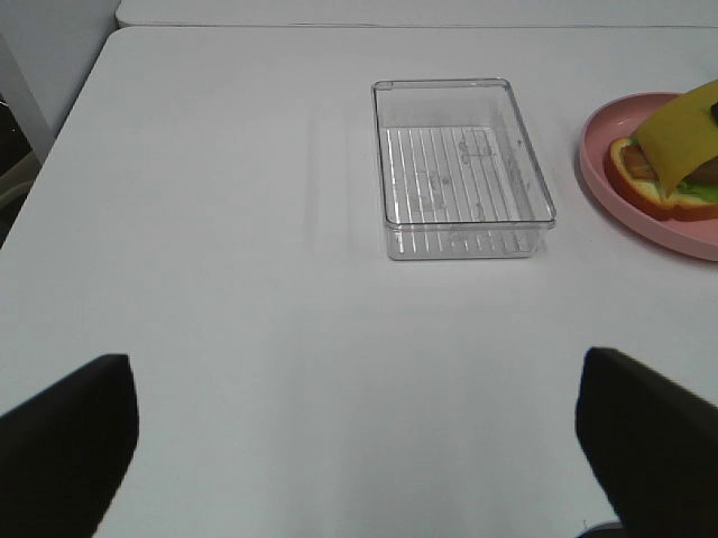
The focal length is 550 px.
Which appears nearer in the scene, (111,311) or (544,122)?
(111,311)

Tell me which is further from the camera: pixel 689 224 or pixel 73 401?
pixel 689 224

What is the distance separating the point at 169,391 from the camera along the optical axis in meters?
0.382

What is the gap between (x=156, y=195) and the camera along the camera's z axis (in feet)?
1.648

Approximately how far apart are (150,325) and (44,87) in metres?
0.291

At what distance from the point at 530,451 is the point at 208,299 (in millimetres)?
254

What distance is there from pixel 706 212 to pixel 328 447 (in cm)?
37.1

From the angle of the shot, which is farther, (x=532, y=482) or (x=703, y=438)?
(x=532, y=482)

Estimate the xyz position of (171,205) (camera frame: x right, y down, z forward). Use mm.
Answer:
(-165, -35, 495)

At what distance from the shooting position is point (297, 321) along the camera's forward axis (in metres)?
0.419

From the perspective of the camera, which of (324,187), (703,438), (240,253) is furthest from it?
(324,187)

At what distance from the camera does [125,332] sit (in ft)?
1.349

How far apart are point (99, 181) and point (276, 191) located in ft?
0.536

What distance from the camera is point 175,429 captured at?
1.197ft

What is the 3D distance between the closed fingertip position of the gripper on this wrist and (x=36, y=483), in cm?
6.1

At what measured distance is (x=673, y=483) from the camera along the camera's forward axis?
0.296 feet

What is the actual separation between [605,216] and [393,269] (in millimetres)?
199

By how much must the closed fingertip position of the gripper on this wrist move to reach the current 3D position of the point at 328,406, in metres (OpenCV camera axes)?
(-0.019, 0.078, 0.255)

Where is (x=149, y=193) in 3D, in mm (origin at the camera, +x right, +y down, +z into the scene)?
(-187, -46, 503)

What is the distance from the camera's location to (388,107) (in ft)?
1.820

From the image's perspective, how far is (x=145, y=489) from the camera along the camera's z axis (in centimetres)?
34.1

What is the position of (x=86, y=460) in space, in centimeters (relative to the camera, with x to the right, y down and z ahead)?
(-4.8, 3.9, 10.0)

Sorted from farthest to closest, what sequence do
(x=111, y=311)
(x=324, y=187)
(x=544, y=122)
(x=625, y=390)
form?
(x=544, y=122), (x=324, y=187), (x=111, y=311), (x=625, y=390)

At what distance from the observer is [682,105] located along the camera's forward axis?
1.587 ft

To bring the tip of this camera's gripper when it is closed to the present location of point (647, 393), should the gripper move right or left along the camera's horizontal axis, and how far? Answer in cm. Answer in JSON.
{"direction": "right", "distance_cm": 5.0}

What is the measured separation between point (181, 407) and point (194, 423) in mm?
15

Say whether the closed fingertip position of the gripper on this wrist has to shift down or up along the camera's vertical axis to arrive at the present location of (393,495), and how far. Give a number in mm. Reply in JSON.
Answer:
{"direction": "down", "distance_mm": 121}
